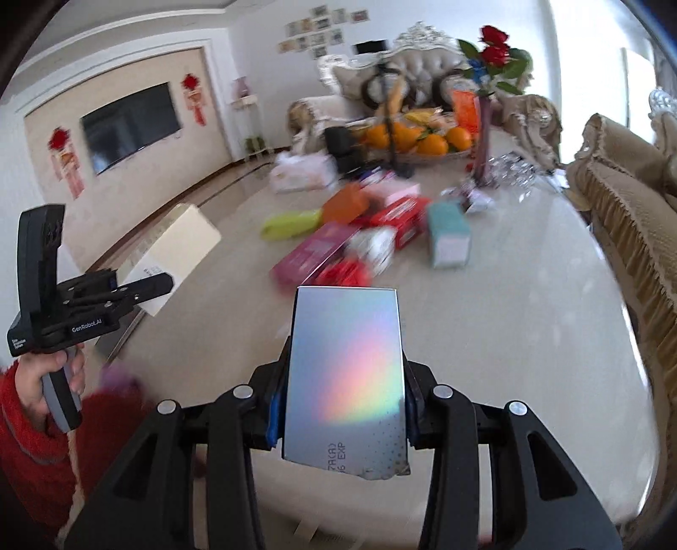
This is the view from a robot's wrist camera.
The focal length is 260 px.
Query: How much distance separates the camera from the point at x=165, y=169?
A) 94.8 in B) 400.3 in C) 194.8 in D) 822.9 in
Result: A
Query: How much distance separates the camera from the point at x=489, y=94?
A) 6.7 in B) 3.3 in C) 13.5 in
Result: C
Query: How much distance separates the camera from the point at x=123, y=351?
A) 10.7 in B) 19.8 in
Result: A
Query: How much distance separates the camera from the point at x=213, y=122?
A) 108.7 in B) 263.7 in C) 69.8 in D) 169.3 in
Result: A
